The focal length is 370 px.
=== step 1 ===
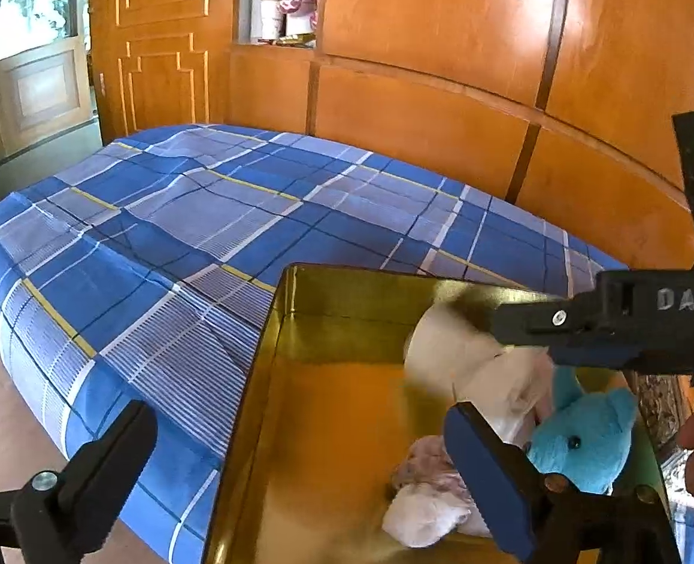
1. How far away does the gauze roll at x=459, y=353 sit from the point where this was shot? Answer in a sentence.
From the viewpoint of this photo, the gauze roll at x=459, y=353 is 240 mm away.
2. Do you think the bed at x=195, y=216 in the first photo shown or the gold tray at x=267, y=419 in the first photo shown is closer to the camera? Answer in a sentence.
When the bed at x=195, y=216 in the first photo shown and the gold tray at x=267, y=419 in the first photo shown are compared by distance to the camera, the closer is the gold tray.
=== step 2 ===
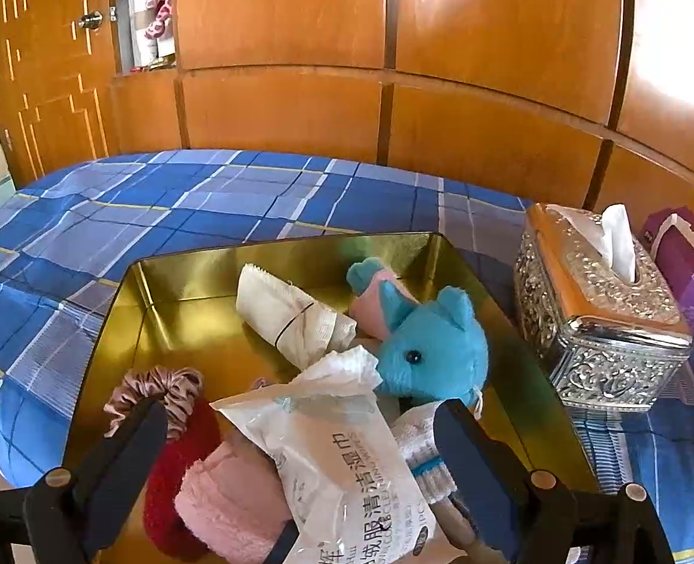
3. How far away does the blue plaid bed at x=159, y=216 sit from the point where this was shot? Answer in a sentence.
In camera coordinates, the blue plaid bed at x=159, y=216 has a depth of 443 mm.
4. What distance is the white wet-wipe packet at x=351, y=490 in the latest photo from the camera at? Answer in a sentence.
The white wet-wipe packet at x=351, y=490 in the latest photo is at a depth of 125 mm.
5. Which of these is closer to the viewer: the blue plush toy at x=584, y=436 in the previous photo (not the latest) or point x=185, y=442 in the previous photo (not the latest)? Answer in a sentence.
Out of the blue plush toy at x=584, y=436 in the previous photo (not the latest) and point x=185, y=442 in the previous photo (not the latest), closest to the camera is the blue plush toy at x=584, y=436 in the previous photo (not the latest).
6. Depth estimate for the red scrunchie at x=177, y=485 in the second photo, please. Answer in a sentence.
The distance from the camera to the red scrunchie at x=177, y=485 in the second photo is 149 mm.
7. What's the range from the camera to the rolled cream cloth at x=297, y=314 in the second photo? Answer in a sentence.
Seen from the camera, the rolled cream cloth at x=297, y=314 in the second photo lies at a depth of 248 mm.
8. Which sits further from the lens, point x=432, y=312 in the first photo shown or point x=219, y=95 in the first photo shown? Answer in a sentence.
Between point x=219, y=95 in the first photo shown and point x=432, y=312 in the first photo shown, the object deeper in the scene is point x=219, y=95 in the first photo shown.
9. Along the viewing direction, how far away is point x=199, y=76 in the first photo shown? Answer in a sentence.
Point x=199, y=76 in the first photo shown has a depth from the camera of 1123 mm.
